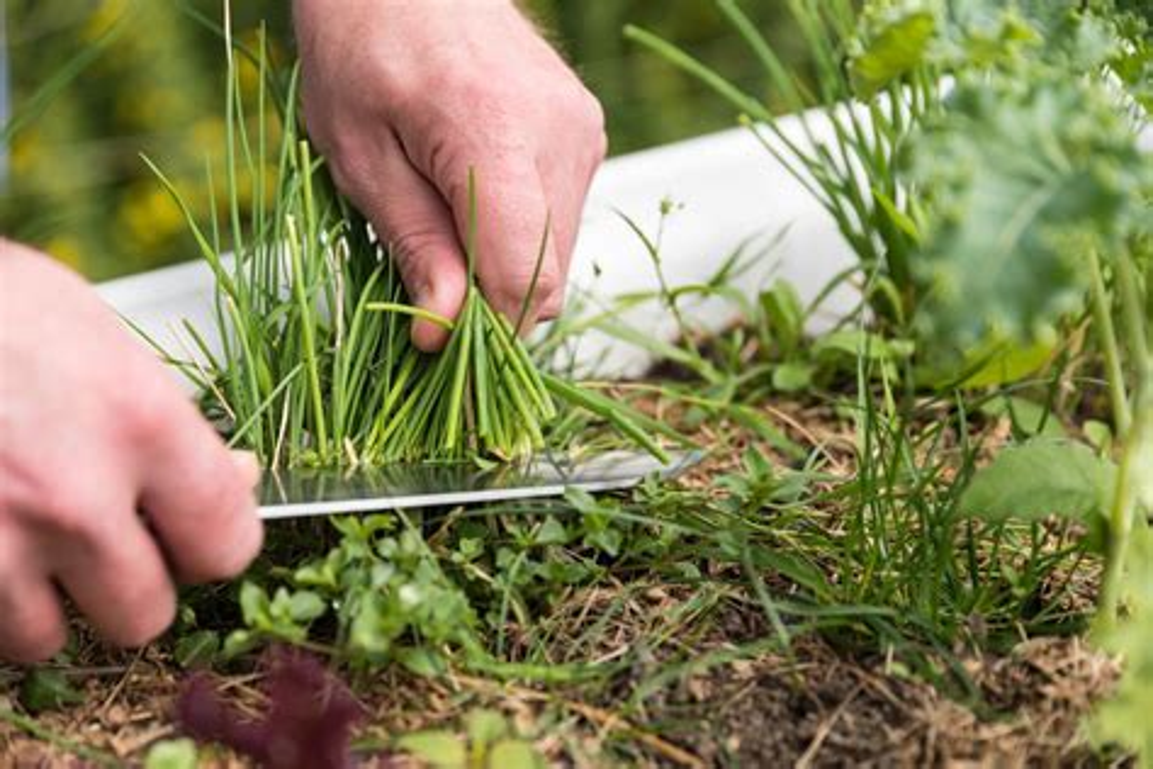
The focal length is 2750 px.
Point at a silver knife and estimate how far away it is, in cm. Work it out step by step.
Position in the image: (453, 480)
Edge pixels: (259, 495), (696, 461)
Span in the image = √((696 - 259)² + (495 - 461)²) = 438 px
Physical span ≈ 13.0 cm
Distance = focal length × physical span / span in the image = 2750 × 13.0 / 438 = 81.6 cm
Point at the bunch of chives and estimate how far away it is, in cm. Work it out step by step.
Position in the image: (349, 327)
Edge pixels: (154, 166), (660, 453)
Span in the image = √((660 - 154)² + (453 - 166)²) = 582 px
Physical span ≈ 18.2 cm
Distance = focal length × physical span / span in the image = 2750 × 18.2 / 582 = 86.0 cm
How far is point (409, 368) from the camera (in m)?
0.866
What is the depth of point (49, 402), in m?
0.697
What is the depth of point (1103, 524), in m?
0.747
